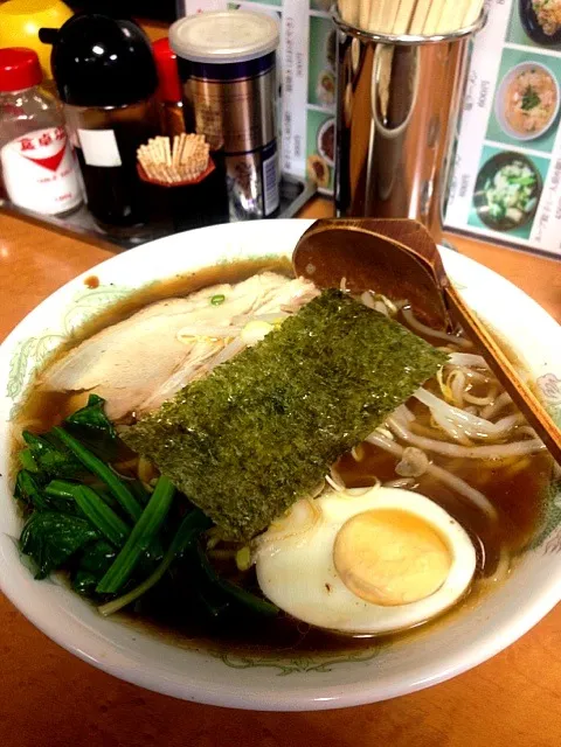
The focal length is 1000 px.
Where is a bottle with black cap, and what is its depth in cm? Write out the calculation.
Location: (108, 111)
Edge pixels: (94, 13), (124, 232)
Size in the image = sqrt((124 - 94)^2 + (232 - 13)^2) = 221 px
Real size ≈ 13.5 cm
Depth = focal length * real size / size in the image = 1000 * 13.5 / 221 = 61.1 cm
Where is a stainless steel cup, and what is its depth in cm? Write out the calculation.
Location: (397, 120)
Edge pixels: (386, 216), (407, 36)
Size in the image = sqrt((407 - 386)^2 + (216 - 36)^2) = 181 px
Real size ≈ 10.1 cm
Depth = focal length * real size / size in the image = 1000 * 10.1 / 181 = 55.8 cm
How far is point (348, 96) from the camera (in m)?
0.56
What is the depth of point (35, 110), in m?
0.65
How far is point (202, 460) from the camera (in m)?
0.45
